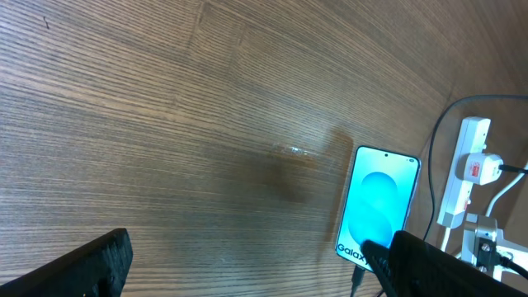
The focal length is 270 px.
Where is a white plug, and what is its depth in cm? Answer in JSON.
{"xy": [483, 172], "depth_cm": 42.7}
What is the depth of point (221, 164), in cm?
24.1
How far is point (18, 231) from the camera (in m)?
0.176
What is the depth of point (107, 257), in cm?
8.0
